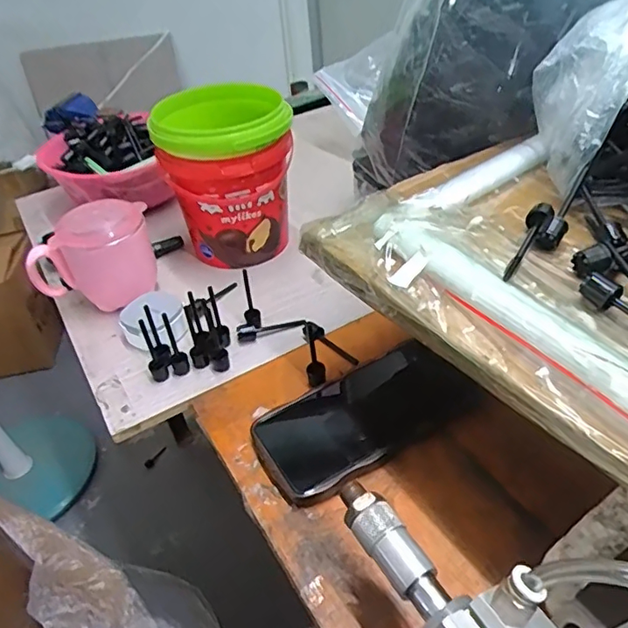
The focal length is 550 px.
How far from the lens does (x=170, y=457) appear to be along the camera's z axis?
126.5cm

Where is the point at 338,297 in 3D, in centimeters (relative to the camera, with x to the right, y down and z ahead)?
(2.5, -1.6, 54.7)

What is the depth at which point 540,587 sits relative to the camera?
211 mm

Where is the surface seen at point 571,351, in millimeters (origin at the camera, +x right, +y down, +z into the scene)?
(116, 17, 247)

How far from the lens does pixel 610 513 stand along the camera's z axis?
0.287m

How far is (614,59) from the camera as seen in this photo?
328mm

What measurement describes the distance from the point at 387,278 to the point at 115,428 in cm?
25.1

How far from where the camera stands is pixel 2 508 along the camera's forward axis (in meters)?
0.681

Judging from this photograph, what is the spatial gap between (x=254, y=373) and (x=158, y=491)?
2.879 feet

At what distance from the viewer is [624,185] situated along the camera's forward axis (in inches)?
13.54

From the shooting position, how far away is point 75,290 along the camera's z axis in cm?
55.6

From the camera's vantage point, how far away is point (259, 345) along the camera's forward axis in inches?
19.37

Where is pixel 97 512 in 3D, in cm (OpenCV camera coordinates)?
(-46.9, 43.1, 118.5)

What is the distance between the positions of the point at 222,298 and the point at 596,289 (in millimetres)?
361

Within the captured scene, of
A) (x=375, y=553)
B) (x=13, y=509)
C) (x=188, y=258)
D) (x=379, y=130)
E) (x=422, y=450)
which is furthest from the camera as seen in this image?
(x=13, y=509)

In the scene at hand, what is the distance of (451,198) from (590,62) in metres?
0.114

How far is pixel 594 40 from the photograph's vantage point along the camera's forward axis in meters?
0.335

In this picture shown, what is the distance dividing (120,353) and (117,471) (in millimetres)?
864

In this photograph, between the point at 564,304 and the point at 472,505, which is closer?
the point at 564,304

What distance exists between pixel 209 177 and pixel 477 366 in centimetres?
33.1

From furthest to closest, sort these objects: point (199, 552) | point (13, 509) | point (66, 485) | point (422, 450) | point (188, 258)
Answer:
point (66, 485) → point (199, 552) → point (13, 509) → point (188, 258) → point (422, 450)

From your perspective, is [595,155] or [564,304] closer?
[564,304]

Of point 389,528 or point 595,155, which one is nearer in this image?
point 389,528
